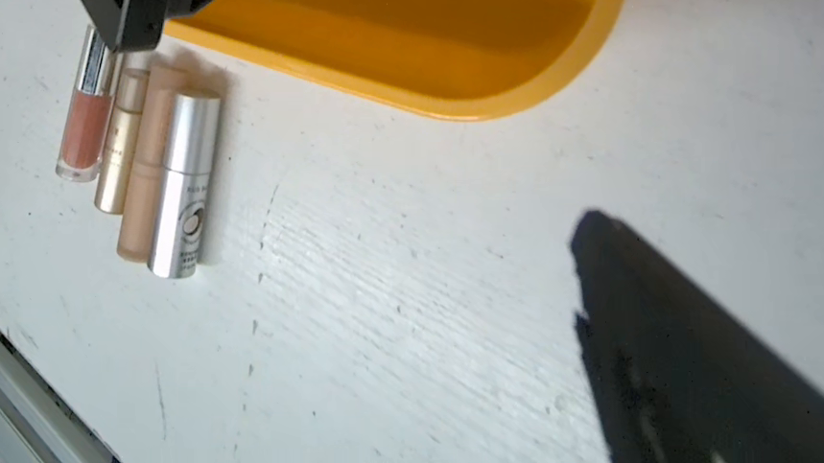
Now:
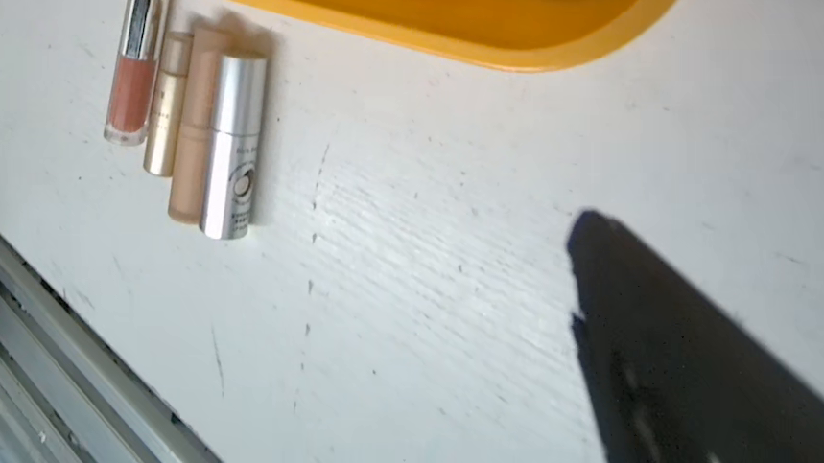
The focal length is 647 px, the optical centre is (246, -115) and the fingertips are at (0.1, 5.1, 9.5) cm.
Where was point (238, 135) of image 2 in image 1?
[189, 174]
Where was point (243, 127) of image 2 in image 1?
[194, 165]
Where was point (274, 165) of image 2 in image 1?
[223, 204]
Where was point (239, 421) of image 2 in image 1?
[179, 461]
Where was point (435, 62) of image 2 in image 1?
[378, 109]
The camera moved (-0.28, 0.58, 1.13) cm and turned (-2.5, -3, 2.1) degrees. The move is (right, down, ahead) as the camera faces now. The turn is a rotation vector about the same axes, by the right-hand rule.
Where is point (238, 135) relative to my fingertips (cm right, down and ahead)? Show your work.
Same point in image 1: (189, 174)
Lens distortion: small
Corrected for the turn = (189, 174) rotated by (2.5, 3, -2.1) degrees = (234, 141)
Disparity in y = 141 - 135 = 6 px, too small to triangulate
Estimated depth ≈ 28.7 cm
Right of the camera ≈ -0.4 cm
Down from the camera ≈ 10.4 cm
From the fingertips = (right, down, depth) - fingertips = (-0.4, 10.4, 28.7) - (0.1, 5.1, 9.5) = (-0.5, 5.3, 19.2) cm
If I closed now, would that point be between the fingertips? no
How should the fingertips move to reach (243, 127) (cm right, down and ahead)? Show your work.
Same point in image 1: (194, 165)
Lens distortion: small
Corrected for the turn = (194, 165) rotated by (2.5, 3, -2.1) degrees = (238, 133)
Disparity in y = 133 - 127 = 6 px, too small to triangulate
Estimated depth ≈ 28.8 cm
Right of the camera ≈ -0.1 cm
Down from the camera ≈ 10.1 cm
From the fingertips = (right, down, depth) - fingertips = (-0.1, 10.1, 28.8) - (0.1, 5.1, 9.5) = (-0.2, 5.0, 19.3) cm
If I closed now, would that point be between the fingertips? no
